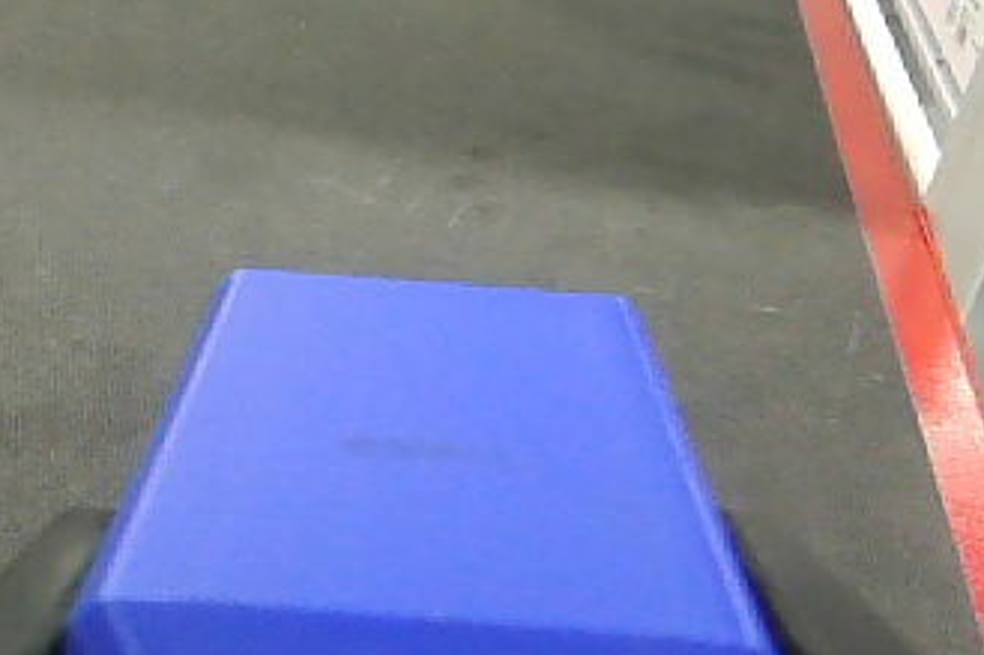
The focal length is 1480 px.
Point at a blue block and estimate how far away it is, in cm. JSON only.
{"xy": [420, 644], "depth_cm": 9.0}
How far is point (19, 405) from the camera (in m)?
0.486
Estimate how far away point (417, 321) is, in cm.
13.4
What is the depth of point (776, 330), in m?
0.586
